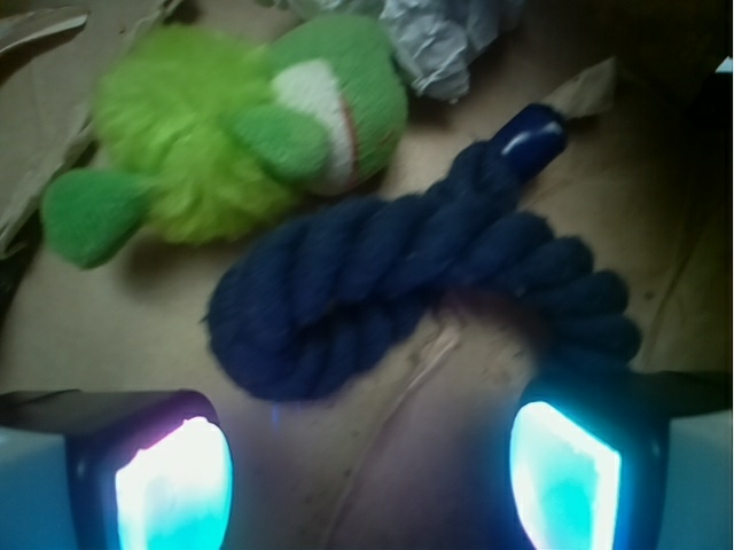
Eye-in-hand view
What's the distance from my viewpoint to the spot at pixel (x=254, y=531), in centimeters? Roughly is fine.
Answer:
10 cm.
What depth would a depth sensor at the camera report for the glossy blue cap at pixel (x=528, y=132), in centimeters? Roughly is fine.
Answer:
8 cm.
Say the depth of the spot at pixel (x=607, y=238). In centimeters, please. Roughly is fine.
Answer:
11 cm.
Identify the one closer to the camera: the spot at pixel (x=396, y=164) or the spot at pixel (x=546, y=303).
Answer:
The spot at pixel (x=546, y=303).
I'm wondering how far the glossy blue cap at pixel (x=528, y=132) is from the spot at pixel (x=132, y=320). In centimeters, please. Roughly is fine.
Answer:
11 cm.
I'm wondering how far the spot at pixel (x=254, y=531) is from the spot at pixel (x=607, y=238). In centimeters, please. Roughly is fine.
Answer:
13 cm.
